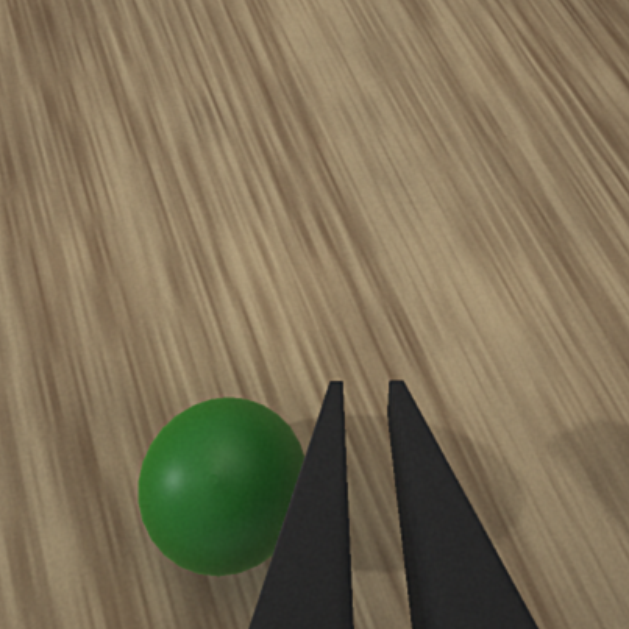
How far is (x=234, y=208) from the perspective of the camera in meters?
0.155

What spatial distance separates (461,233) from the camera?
0.507ft

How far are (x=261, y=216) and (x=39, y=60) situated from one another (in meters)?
0.090

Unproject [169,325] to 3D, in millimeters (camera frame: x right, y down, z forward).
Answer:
(-38, 3, 144)

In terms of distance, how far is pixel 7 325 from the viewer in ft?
0.470

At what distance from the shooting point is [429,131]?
0.542 ft

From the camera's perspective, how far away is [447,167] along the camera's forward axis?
0.161m

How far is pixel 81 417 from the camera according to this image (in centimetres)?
13.6

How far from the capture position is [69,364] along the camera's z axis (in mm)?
140

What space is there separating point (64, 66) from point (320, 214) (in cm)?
9.6

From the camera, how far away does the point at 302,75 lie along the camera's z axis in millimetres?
171

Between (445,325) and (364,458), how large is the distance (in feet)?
0.134

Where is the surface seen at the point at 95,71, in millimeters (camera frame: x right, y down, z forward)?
(-69, -77, 169)

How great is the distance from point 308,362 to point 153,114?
0.298 feet

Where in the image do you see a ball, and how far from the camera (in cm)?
[219,486], 9.9 cm
